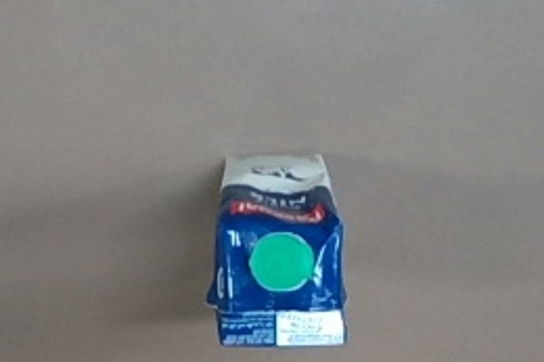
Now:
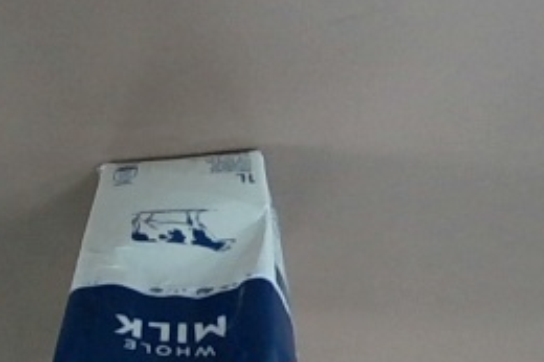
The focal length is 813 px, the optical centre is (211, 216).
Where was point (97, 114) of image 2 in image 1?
[227, 126]
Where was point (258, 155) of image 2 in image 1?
[319, 155]
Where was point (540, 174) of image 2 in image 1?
[488, 184]
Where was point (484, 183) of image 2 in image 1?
[454, 187]
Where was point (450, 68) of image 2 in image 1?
[433, 114]
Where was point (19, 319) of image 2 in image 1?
[161, 255]
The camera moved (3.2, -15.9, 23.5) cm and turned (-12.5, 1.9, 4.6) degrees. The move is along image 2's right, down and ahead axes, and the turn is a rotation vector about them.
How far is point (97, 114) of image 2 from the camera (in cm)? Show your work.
In image 1: (227, 126)
Lens distortion: small
Without the rotation = (227, 126) rotated by (12.5, -1.9, -4.6) degrees = (185, -61)
Shift in y = -61 − 114 = -175 px
Pixels from centre = -61 − 216 = -277 px
Depth = (focal length × move down − pixels from centre × move ahead) ÷ shift = (813 × (-15.9) − (-277) × 23.5) ÷ (-175) = (-12926.7 − (-6509.5)) ÷ (-175) = -6417.2 ÷ (-175) = 36.7 cm
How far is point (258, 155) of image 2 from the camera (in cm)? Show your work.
In image 1: (319, 155)
Lens distortion: small
Without the rotation = (319, 155) rotated by (12.5, -1.9, -4.6) degrees = (283, -36)
Shift in y = -36 − 155 = -191 px
Pixels from centre = -36 − 216 = -252 px
Depth = (focal length × move down − pixels from centre × move ahead) ÷ shift = (813 × (-15.9) − (-252) × 23.5) ÷ (-191) = (-12926.7 − (-5922)) ÷ (-191) = -7004.7 ÷ (-191) = 36.7 cm
